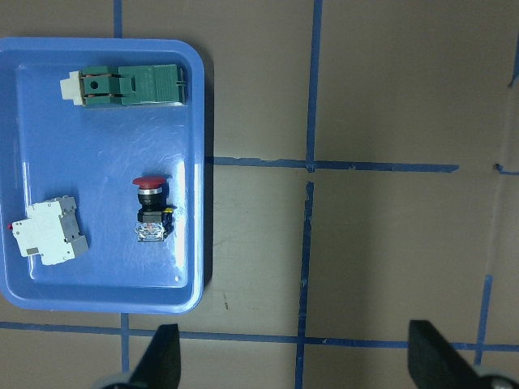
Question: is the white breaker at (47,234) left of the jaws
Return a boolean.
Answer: True

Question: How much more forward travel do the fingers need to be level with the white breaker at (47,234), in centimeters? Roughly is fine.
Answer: 30 centimeters.

